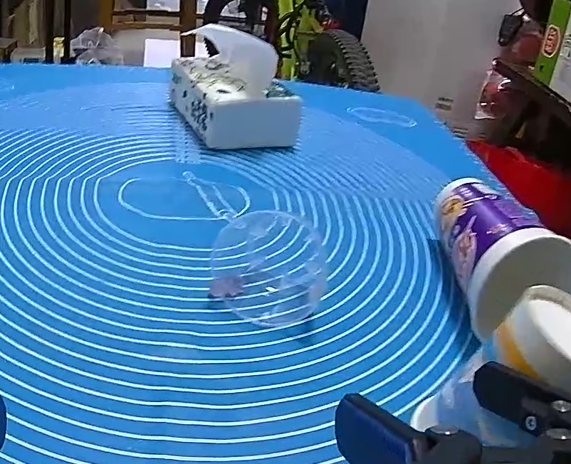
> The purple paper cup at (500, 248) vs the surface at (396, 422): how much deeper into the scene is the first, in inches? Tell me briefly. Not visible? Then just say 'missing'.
7.0 inches, approximately.
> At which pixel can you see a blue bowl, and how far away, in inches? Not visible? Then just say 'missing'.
missing
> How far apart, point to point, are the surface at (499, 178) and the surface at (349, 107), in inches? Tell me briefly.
It's about 24.6 inches.
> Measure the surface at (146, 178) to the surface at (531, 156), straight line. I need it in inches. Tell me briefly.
About 44.4 inches.
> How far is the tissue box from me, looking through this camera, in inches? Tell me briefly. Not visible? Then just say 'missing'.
Somewhere near 18.2 inches.
